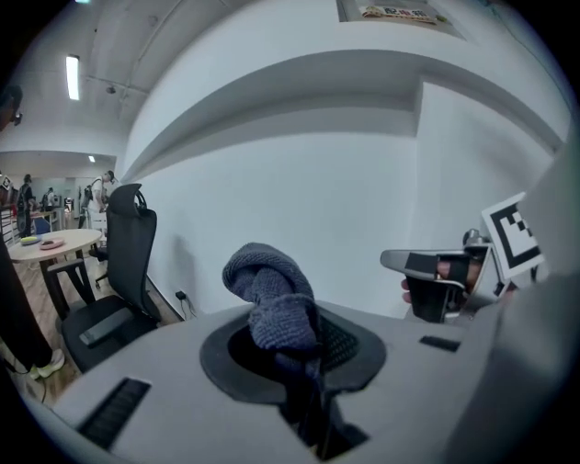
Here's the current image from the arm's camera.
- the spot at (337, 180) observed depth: 371 mm
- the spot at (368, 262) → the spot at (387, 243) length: 75 mm
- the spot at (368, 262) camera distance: 361 mm
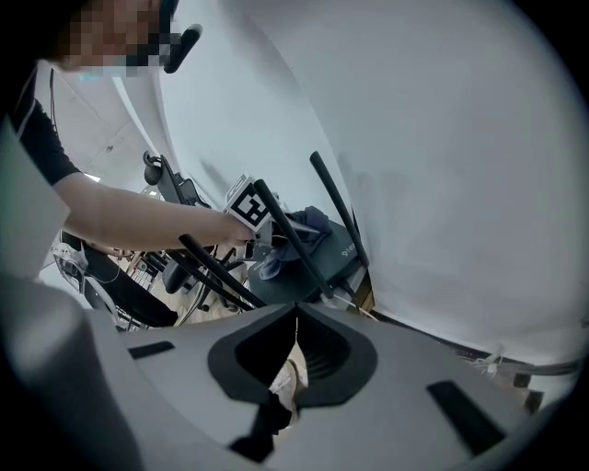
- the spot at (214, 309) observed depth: 998 mm
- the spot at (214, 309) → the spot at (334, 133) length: 1362 mm
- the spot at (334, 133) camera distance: 109 mm
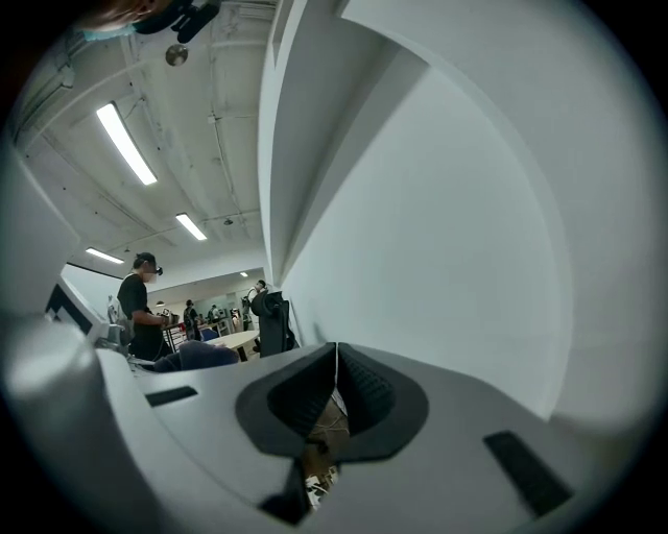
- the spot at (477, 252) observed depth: 160 mm
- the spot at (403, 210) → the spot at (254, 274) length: 6196 mm
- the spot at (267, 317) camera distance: 1003 mm
